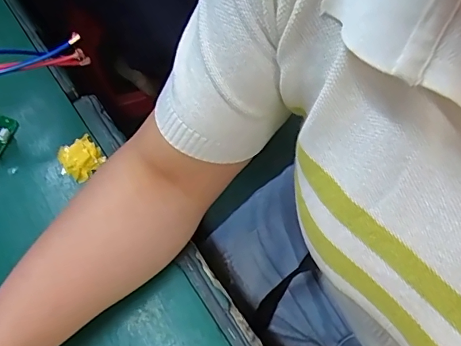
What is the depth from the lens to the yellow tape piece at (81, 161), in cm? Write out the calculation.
Edges: (65, 173), (97, 145)
Real span parallel to the image plane ~ 4.2 cm
Apparent span = sqrt((97 - 65)**2 + (173 - 145)**2) = 43 px
Focal length ~ 450 px
Distance from the camera = focal length * real span / apparent span = 450 * 4.2 / 43 = 44.0 cm
